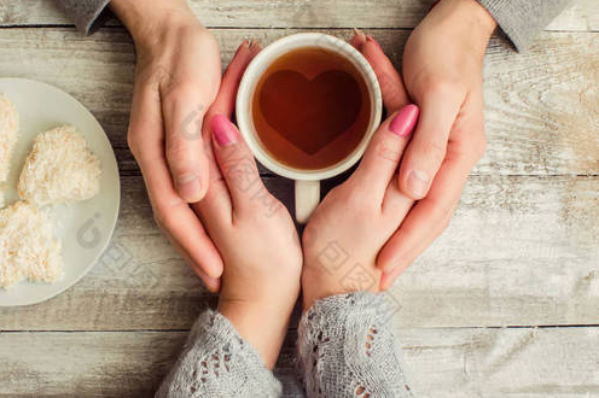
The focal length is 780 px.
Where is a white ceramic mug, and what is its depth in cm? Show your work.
Location: (250, 132)
Edges: (301, 221), (306, 35)
Apparent size = √((306 - 301)² + (221 - 35)²) = 186 px
Physical size ≈ 12.1 cm
Depth = focal length × physical size / apparent size = 780 × 12.1 / 186 = 50.7 cm
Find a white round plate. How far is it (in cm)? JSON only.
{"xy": [67, 218], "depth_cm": 53.4}
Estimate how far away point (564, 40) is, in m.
0.561
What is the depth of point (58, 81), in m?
0.558
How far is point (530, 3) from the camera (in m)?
0.524
